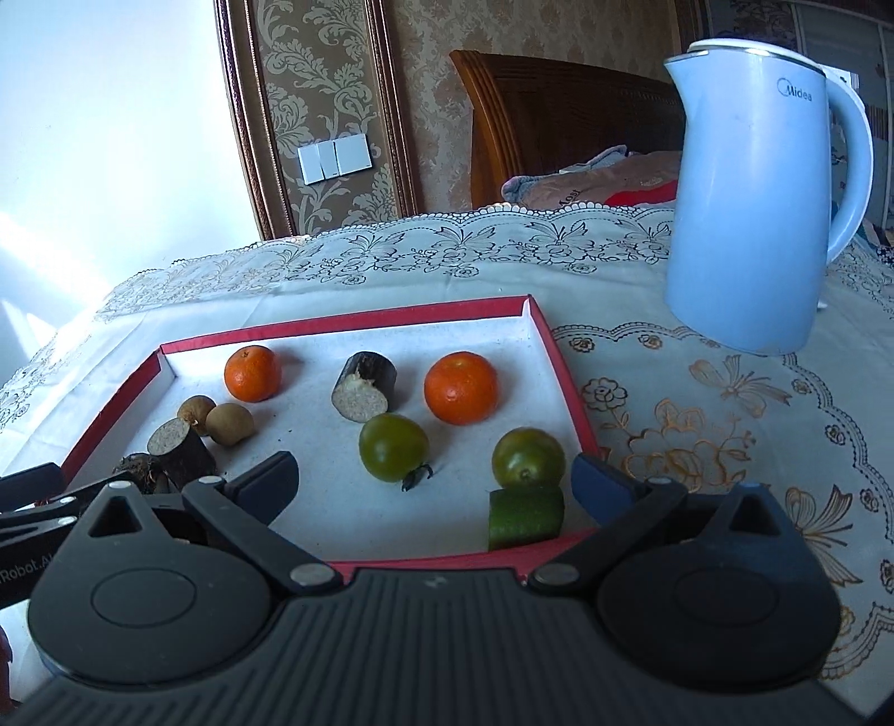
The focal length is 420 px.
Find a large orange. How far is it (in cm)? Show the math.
Position in the image: (461, 384)
Edge pixels: (424, 388), (498, 388)
Span in pixels = 498 - 424 = 74 px
Physical span ≈ 4.1 cm
Distance = focal length × physical span / span in pixels = 420 × 4.1 / 74 = 23.3 cm
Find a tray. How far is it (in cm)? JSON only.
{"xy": [349, 517], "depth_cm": 19.1}
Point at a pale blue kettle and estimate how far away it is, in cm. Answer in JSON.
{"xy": [755, 240], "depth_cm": 22.0}
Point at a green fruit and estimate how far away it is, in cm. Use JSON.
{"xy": [529, 457], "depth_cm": 17.4}
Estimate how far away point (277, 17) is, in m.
0.640
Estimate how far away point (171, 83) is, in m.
0.614
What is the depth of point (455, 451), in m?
0.219
